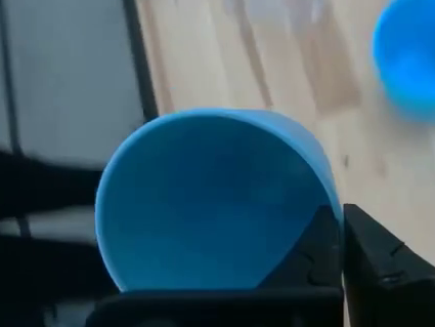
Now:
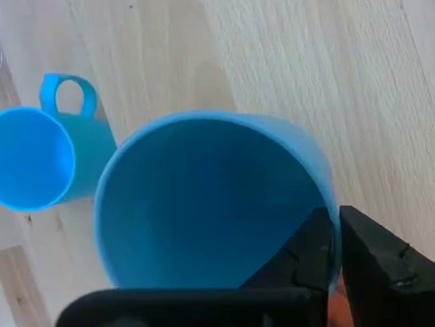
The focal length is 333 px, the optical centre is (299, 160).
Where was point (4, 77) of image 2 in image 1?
[322, 19]
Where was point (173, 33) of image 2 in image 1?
out of view
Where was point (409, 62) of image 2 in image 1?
out of view
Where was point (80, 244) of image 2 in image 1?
[404, 193]
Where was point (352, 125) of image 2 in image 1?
out of view
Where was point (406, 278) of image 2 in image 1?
on the gripper
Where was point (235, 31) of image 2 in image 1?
out of view
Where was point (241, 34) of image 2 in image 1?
out of view
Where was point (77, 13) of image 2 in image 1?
out of view
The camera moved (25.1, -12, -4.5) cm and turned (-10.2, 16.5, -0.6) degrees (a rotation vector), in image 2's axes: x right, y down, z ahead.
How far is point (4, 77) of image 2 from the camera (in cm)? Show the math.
In image 1: (322, 19)
Lens distortion: too large to triangulate
Depth: about 35.8 cm
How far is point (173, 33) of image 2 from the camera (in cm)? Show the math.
In image 1: out of view, so can't triangulate
Depth: about 20.6 cm
